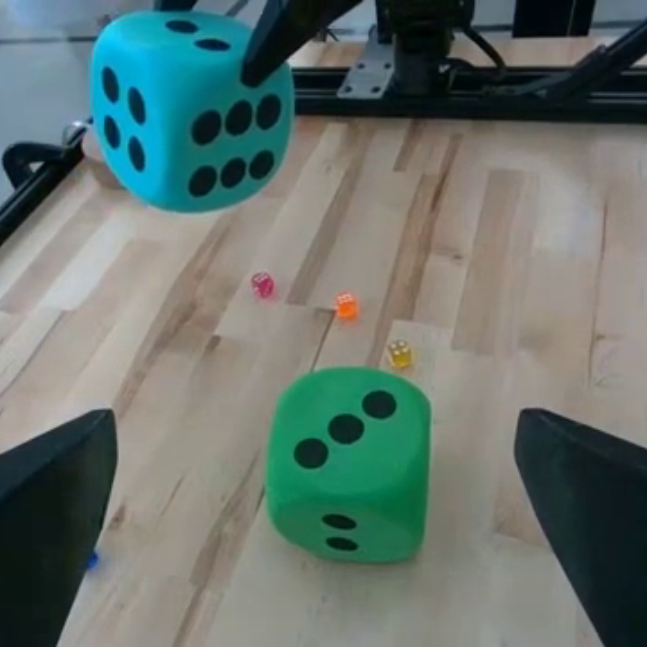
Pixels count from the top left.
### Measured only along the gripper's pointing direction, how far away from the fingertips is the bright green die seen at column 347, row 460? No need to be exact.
Around 14 cm.

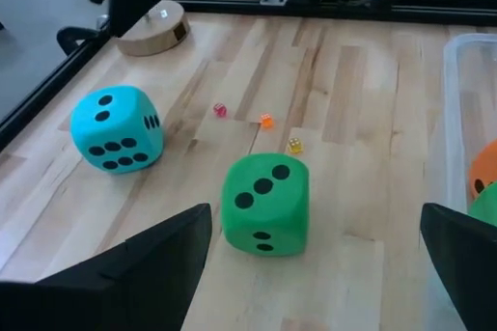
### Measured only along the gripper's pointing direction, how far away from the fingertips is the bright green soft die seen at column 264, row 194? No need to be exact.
Around 15 cm.

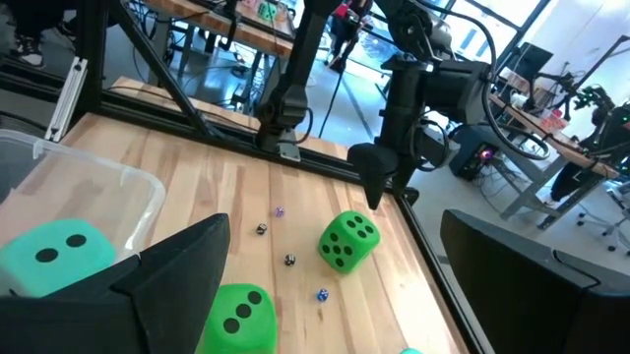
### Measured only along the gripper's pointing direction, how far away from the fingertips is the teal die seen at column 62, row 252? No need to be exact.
Around 17 cm.

